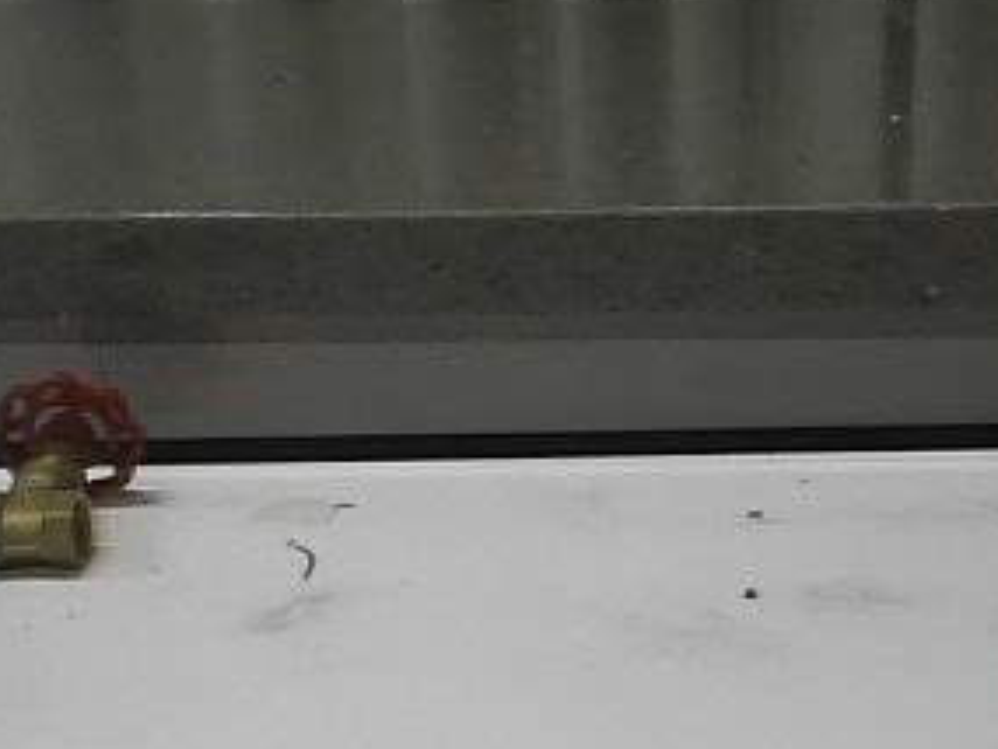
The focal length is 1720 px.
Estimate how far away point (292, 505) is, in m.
0.622
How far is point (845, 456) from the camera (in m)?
0.656
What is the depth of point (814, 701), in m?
0.486
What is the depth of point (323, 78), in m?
1.289
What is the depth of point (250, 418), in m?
0.661
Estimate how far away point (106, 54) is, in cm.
126.4
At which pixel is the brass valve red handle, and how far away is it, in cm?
(57, 428), 60.0 cm
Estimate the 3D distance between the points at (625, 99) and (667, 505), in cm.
77.9
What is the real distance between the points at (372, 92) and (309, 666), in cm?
91.5
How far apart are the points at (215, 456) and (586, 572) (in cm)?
17.9
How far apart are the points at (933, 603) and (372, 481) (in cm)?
22.1
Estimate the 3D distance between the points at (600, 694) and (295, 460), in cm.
21.8
